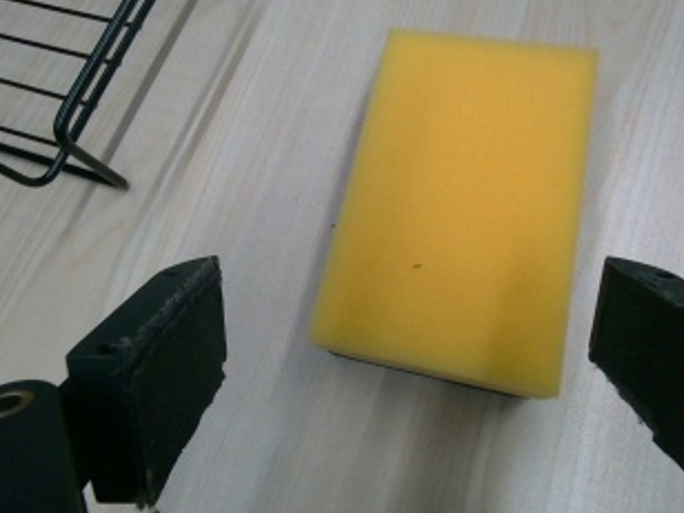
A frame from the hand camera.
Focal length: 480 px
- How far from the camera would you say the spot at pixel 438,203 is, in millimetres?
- 141 mm
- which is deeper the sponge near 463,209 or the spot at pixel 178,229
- The spot at pixel 178,229
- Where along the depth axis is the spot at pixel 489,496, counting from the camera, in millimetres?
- 146 mm
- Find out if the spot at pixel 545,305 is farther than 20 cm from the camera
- Nope
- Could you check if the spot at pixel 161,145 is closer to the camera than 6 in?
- Nope
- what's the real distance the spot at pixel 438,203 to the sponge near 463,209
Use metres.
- 0.007 m
